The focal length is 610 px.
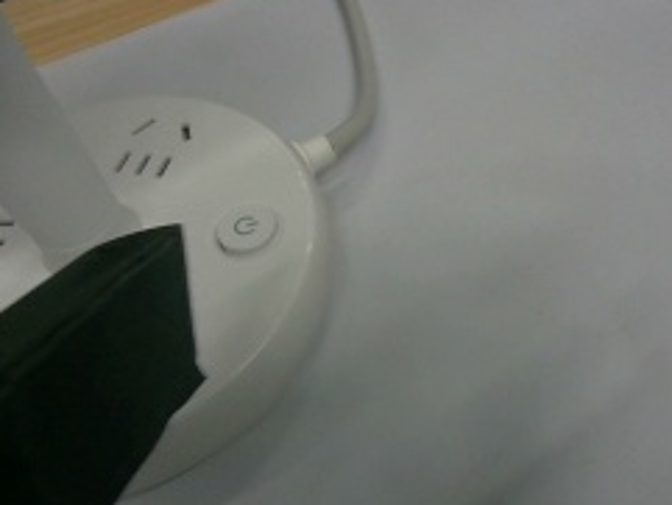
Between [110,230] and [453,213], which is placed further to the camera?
[453,213]

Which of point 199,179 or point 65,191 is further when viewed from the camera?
point 199,179

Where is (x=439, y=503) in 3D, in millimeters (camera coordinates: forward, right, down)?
(148, 26, 61)

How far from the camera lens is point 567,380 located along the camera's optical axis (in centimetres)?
15.9

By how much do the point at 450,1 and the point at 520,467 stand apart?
0.20 metres

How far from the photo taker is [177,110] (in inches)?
7.67

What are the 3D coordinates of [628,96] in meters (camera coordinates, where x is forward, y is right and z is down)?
(0.216, 0.112, -0.060)

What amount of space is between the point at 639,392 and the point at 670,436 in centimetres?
1.3

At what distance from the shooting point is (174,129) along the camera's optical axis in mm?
189

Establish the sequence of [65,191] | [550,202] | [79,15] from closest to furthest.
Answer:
[65,191], [550,202], [79,15]

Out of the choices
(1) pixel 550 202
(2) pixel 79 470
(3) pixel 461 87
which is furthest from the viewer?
(3) pixel 461 87

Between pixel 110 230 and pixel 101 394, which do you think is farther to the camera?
pixel 110 230

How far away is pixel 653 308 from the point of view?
0.547 feet

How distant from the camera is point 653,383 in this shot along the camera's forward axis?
0.15 m

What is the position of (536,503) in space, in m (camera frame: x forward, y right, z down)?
(0.143, 0.049, 0.061)

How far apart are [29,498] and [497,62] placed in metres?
0.22

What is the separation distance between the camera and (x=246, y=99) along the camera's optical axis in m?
0.24

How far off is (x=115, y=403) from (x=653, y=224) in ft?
0.55

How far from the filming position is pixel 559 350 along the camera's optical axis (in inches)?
6.46

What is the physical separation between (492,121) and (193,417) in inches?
5.68

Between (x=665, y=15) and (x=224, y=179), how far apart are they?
20.2 cm

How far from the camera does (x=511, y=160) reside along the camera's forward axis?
0.21 m

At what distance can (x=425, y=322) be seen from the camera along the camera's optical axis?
0.17 metres
